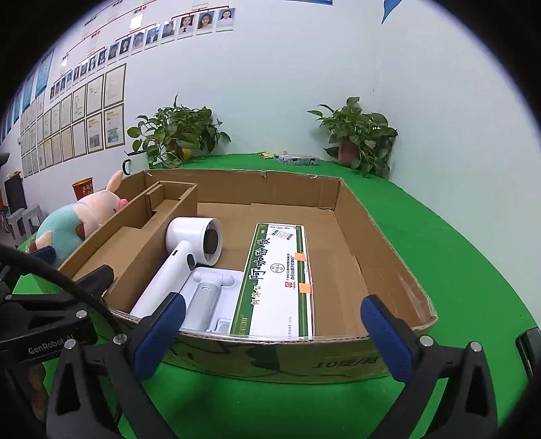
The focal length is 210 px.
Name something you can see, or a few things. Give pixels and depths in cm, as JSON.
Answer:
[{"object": "dryer", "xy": [189, 243], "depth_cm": 21.9}, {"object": "carton", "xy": [281, 280], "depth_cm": 18.4}]

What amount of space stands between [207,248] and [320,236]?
0.180 metres

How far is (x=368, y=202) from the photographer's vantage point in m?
0.530

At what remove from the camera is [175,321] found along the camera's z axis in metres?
0.089

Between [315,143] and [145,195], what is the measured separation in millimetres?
1065

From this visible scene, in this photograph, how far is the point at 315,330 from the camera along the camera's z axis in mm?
174

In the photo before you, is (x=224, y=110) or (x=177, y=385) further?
(x=224, y=110)

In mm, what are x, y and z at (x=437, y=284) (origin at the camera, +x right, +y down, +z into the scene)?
(252, 79, 234)

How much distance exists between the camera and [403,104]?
0.666 metres

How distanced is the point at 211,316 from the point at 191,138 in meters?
0.924

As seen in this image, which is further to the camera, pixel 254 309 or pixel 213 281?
pixel 213 281

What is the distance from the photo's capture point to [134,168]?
24.78 inches

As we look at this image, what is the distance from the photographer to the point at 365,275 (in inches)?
9.19

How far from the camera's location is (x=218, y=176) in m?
0.411

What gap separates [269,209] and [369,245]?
0.222 m

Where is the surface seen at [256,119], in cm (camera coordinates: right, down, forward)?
(-8.9, -65.5, 107.3)

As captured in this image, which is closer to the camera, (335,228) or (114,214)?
(114,214)

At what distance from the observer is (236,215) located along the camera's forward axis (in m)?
0.385
